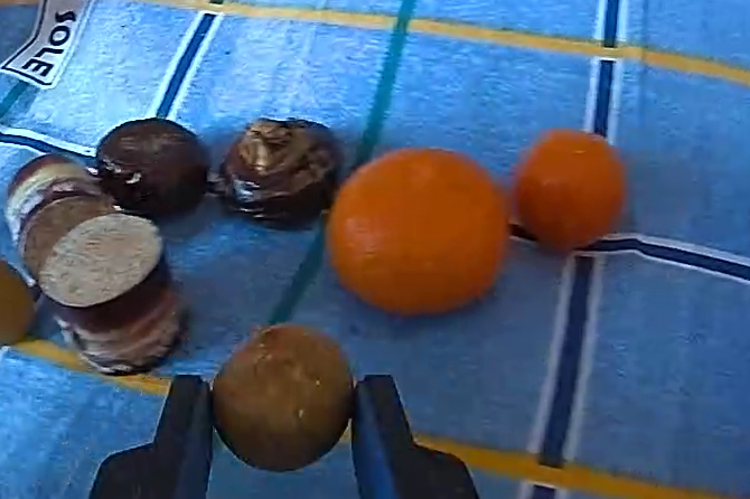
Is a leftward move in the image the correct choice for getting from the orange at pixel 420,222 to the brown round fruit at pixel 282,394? yes
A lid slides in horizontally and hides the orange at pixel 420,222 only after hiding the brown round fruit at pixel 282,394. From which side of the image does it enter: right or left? left
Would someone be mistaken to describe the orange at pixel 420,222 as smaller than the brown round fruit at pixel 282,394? yes
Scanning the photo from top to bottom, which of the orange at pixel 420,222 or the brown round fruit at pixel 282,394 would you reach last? the brown round fruit
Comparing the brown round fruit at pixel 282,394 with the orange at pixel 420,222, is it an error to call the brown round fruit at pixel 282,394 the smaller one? no
